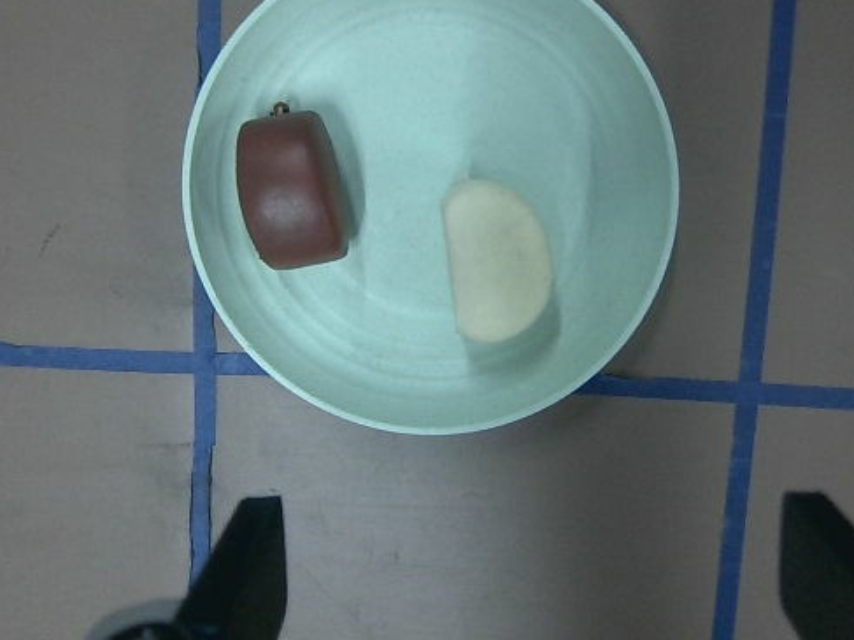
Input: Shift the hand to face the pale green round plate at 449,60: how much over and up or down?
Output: 0.019 m left, 0.106 m up.
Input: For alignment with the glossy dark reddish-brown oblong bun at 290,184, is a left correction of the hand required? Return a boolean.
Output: True
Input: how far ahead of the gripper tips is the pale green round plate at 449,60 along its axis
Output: 0.194 m.
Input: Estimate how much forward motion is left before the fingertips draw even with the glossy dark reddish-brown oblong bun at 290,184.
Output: 0.158 m.
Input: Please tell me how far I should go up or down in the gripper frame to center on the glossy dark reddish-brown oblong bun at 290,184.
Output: 0.055 m up.
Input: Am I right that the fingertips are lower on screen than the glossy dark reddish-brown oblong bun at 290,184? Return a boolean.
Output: True.
